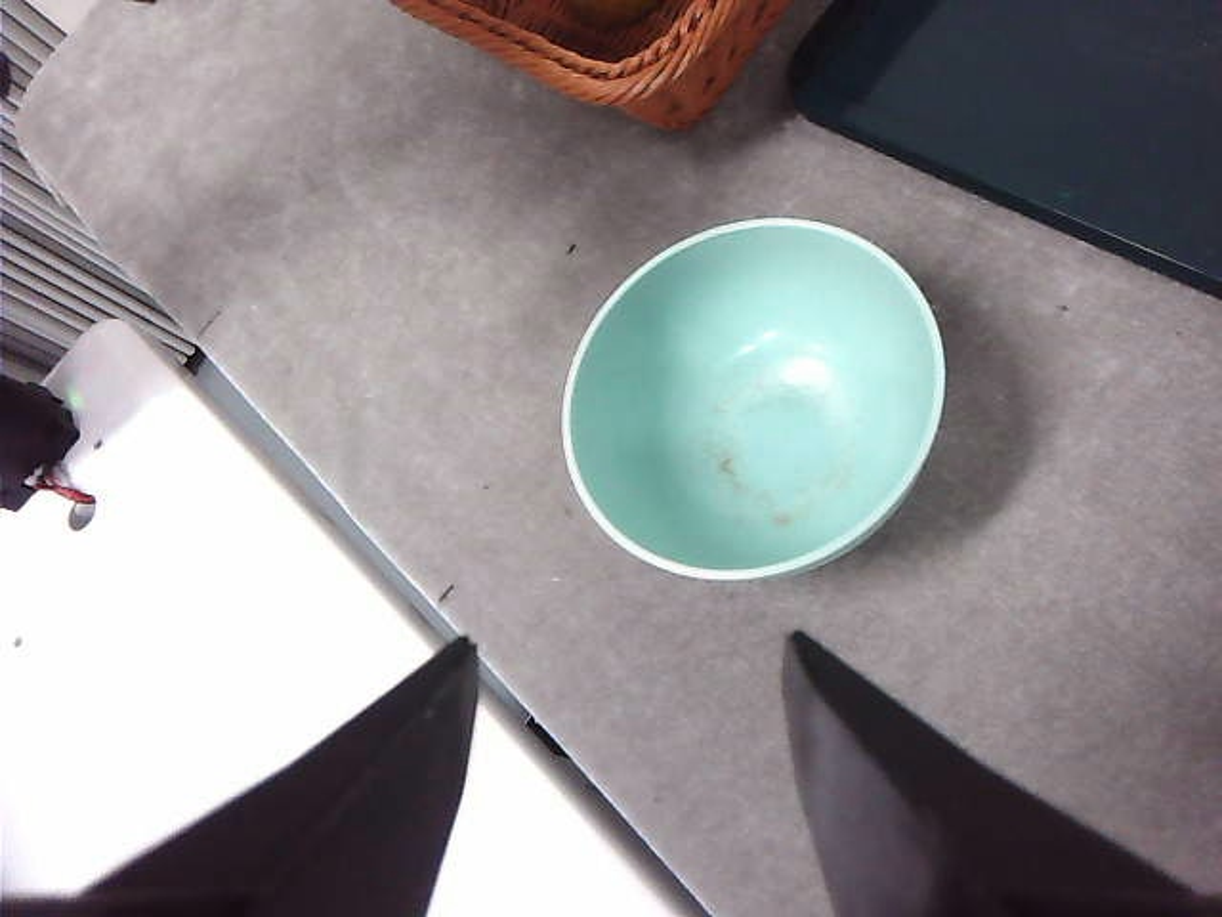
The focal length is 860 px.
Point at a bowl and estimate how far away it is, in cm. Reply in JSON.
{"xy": [753, 392], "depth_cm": 32.0}
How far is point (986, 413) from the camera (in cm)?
29.0
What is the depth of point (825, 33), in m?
0.363
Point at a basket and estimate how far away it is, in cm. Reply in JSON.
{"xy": [663, 67], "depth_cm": 31.5}
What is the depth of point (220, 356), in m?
0.447
